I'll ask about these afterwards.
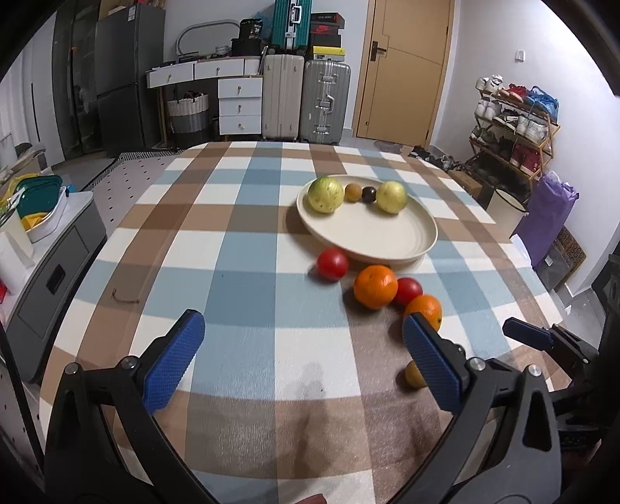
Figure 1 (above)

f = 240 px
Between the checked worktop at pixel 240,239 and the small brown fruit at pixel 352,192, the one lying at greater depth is the small brown fruit.
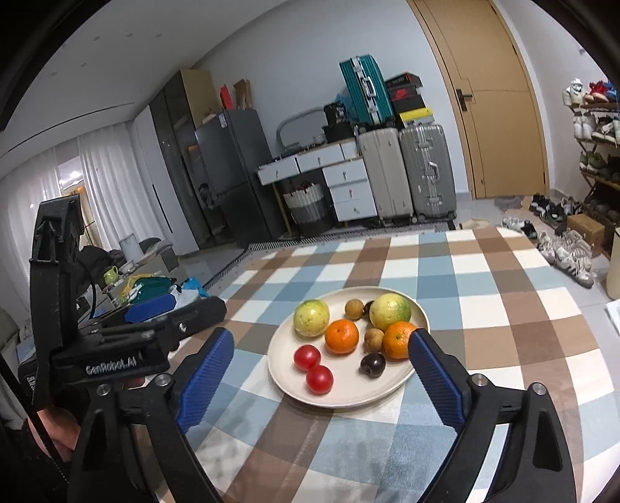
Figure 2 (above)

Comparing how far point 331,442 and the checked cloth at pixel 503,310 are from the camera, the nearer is point 331,442.
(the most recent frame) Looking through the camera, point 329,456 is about 0.166 m away.
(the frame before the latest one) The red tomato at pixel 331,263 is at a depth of 0.229 m.
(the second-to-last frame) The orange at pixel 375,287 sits 0.199 m from the camera.
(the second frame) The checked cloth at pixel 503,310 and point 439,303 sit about 0.097 m from each other.
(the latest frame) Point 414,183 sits 1.604 m from the camera.
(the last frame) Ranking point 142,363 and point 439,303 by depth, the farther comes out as point 439,303.
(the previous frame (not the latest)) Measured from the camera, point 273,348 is 0.182 m away.
